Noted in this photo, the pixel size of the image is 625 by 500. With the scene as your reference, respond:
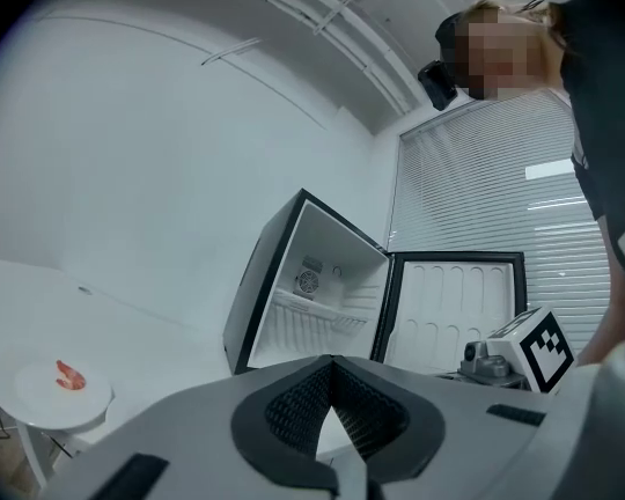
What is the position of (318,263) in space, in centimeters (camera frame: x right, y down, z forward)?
(2.5, 5.3, 68.8)

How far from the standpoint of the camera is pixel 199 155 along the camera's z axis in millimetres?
676

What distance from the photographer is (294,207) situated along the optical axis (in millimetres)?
430

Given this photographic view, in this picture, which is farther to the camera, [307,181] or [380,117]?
[380,117]

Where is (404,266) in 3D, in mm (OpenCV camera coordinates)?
(306, 52, 532)

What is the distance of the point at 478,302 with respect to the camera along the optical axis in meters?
0.340

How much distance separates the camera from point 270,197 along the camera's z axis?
2.695 feet

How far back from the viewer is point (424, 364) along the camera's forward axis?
36.1cm

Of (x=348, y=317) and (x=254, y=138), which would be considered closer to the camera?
(x=348, y=317)

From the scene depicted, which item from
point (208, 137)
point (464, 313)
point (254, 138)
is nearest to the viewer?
point (464, 313)

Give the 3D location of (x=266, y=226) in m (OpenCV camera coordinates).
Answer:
(-0.175, -0.092, 0.665)

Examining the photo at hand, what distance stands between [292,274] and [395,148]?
1.182 m

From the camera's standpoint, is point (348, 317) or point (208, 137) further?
point (208, 137)

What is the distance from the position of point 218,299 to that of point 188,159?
609mm

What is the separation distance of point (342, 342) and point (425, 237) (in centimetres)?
56.0

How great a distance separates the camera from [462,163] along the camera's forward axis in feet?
2.156

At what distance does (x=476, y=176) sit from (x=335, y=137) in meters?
0.945

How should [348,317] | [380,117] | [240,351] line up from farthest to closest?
1. [380,117]
2. [348,317]
3. [240,351]

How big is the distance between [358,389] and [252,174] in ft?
2.951

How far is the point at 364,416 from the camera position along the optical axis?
0.201ft

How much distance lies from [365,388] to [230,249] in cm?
71.8

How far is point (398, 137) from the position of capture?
1.147 meters

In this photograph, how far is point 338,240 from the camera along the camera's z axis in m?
0.566
